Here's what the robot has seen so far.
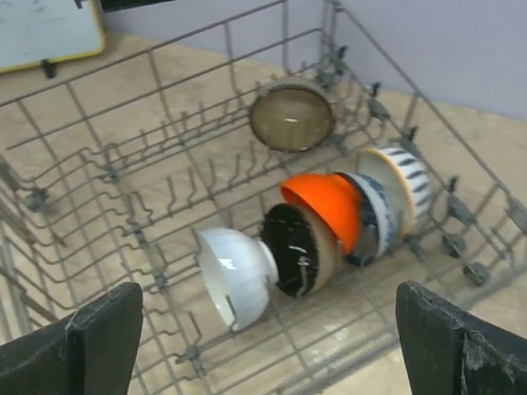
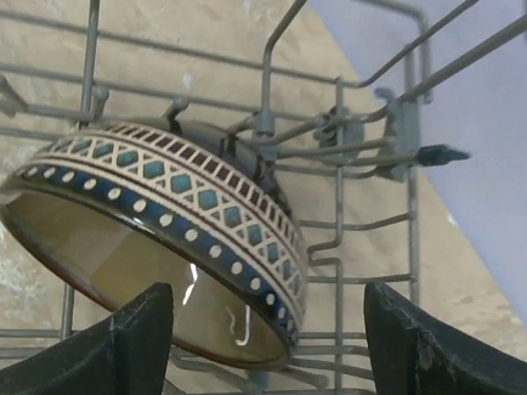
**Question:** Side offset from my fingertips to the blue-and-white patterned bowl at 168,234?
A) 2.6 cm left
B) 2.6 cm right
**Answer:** A) 2.6 cm left

